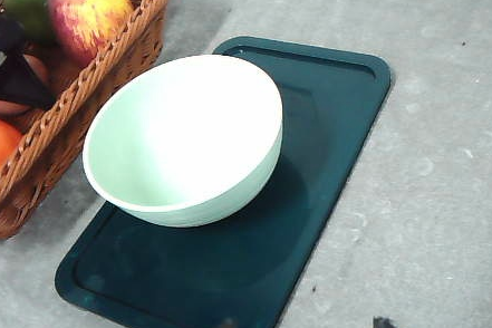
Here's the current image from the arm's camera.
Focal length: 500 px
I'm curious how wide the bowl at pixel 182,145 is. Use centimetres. 12.5
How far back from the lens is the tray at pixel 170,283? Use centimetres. 33.5
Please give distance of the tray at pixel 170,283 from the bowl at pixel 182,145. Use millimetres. 103
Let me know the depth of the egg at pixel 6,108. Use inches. 16.6
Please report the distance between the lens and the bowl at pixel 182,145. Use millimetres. 370
